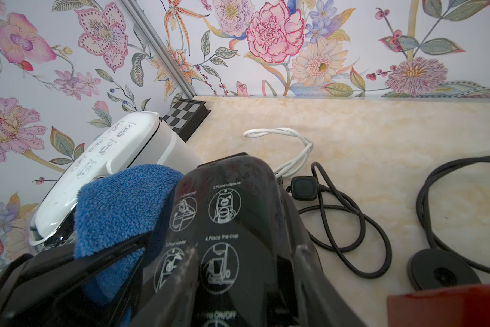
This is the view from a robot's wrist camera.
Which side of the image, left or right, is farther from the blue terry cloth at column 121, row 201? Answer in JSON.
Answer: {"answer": "right"}
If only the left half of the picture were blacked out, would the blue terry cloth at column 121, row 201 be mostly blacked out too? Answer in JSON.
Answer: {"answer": "yes"}
